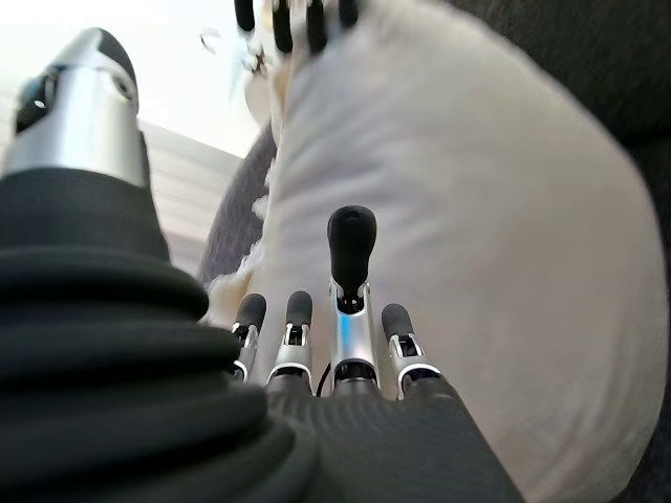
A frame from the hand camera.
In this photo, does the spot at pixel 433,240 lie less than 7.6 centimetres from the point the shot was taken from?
no
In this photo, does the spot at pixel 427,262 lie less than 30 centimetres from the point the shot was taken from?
yes
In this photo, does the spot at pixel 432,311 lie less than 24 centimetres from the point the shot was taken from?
yes
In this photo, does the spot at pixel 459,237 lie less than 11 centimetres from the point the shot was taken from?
no
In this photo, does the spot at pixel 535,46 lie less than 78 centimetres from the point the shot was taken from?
yes
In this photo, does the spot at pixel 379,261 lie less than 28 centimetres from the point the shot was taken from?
yes
